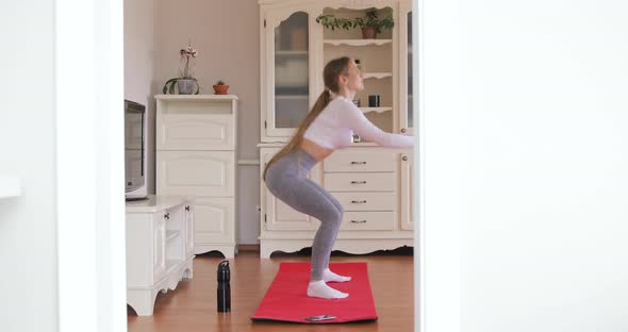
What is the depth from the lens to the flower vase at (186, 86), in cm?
540.6
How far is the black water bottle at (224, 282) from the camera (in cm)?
334.0
